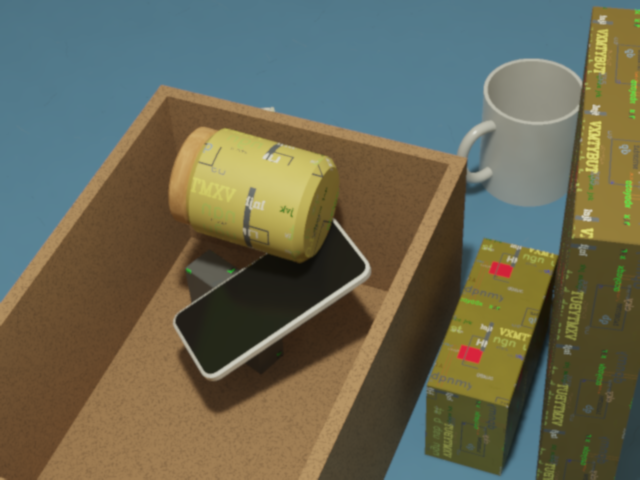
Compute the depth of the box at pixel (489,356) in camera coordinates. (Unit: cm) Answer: Around 94.3 centimetres.
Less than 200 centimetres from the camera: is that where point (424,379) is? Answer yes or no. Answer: yes
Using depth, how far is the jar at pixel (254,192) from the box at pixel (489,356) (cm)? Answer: roughly 21.0 centimetres
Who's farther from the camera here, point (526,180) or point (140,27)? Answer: Point (140,27), I'd say.
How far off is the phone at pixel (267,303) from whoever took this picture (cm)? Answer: Approximately 98.7 centimetres.
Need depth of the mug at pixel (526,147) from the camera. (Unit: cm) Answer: Close to 112.0 centimetres.
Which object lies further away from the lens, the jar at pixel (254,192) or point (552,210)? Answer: Point (552,210) lies farther out.
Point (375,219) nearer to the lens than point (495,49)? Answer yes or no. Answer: yes
